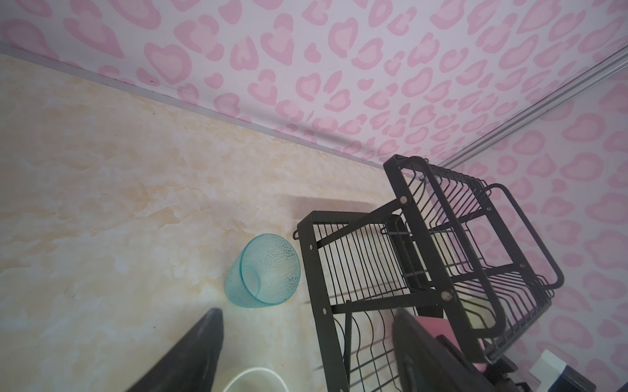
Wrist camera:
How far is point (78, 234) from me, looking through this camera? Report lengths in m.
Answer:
0.274 m
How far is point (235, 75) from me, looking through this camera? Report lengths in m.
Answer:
0.442 m
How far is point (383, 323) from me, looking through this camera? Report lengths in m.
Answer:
0.458 m
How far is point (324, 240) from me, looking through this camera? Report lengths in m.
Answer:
0.357 m
